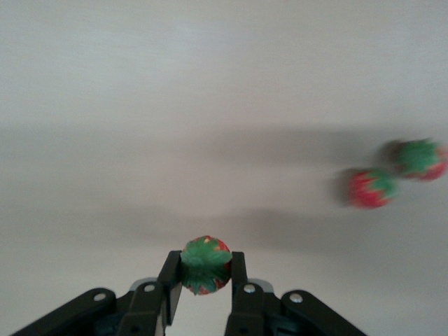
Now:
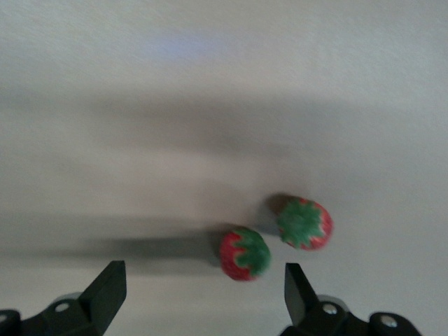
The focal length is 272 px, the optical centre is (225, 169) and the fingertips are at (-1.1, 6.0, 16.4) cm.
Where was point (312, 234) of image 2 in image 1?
[431, 162]
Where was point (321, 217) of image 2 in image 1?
[437, 149]
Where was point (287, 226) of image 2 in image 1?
[405, 160]
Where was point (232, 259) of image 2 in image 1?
[364, 190]
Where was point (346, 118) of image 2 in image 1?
out of view
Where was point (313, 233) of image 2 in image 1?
[432, 161]
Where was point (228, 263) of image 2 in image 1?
[362, 192]
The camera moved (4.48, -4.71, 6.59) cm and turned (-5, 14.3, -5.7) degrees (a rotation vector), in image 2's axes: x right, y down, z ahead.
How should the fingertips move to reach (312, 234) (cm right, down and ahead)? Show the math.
Match in image 1: (431, 162)
Lens distortion: small
Corrected for the turn = (431, 162) rotated by (5, -14.3, 5.7) degrees = (341, 155)
Shift in y = 155 - 234 = -79 px
Pixels from centre = 155 - 169 = -14 px
Depth = (focal length * move down - pixels from centre * move ahead) / shift = (272 * (-4.71) - (-14) * 6.59) / (-79) = (-1281.12 - (-92.26)) / (-79) = -1188.86 / (-79) = 15.0 cm
Right of the camera = (x - centre x) * depth / focal length = (312 - 225) * 15.0 / 272 = 4.8 cm
Down from the camera = (y - centre y) * depth / focal length = (234 - 169) * 15.0 / 272 = 3.6 cm
Offset = (right, down, depth) - fingertips = (4.8, 3.6, 15.0) - (-1.1, 6.0, 16.4) = (5.9, -2.4, -1.4) cm
Would the fingertips close on that exact spot? no
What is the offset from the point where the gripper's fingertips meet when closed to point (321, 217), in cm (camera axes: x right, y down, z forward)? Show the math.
Match in image 1: (437, 149)
Lens distortion: small
Corrected for the turn = (437, 149) rotated by (5, -14.3, 5.7) degrees = (347, 145)
Shift in y = 145 - 217 = -72 px
Pixels from centre = 145 - 169 = -24 px
Depth = (focal length * move down - pixels from centre * move ahead) / shift = (272 * (-4.71) - (-24) * 6.59) / (-72) = (-1281.12 - (-158.16)) / (-72) = -1122.96 / (-72) = 15.6 cm
Right of the camera = (x - centre x) * depth / focal length = (321 - 225) * 15.6 / 272 = 5.5 cm
Down from the camera = (y - centre y) * depth / focal length = (217 - 169) * 15.6 / 272 = 2.8 cm
Offset = (right, down, depth) - fingertips = (5.5, 2.8, 15.6) - (-1.1, 6.0, 16.4) = (6.6, -3.2, -0.8) cm
Would the fingertips close on that exact spot? no
